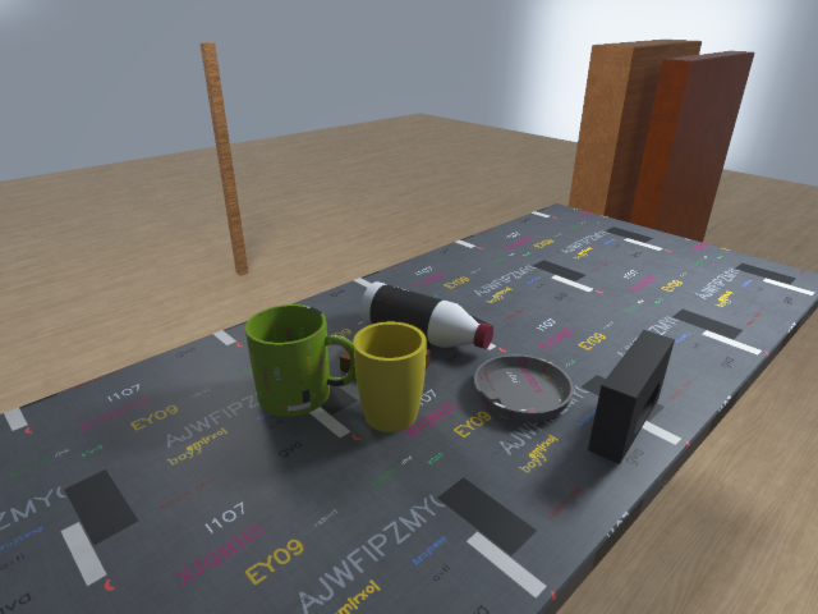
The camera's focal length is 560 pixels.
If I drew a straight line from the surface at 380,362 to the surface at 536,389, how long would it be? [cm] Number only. 20.6
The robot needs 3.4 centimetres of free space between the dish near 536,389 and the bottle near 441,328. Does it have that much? no
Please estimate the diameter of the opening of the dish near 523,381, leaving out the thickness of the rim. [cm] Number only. 10.2
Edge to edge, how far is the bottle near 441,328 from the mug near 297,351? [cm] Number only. 11.1
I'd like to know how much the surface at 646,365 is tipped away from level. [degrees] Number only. 0
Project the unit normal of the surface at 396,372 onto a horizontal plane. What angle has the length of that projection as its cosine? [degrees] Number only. 1
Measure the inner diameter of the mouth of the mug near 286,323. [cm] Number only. 7.7
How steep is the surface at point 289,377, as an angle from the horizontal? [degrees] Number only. 89
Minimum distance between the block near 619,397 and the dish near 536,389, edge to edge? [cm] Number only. 3.9
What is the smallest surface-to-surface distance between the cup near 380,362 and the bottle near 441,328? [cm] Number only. 9.3
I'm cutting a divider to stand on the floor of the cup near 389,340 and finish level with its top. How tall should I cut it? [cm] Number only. 8.9
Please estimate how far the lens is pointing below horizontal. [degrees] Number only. 29
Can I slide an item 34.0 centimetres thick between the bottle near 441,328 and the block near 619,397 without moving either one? no
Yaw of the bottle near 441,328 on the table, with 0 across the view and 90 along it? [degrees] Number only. 31
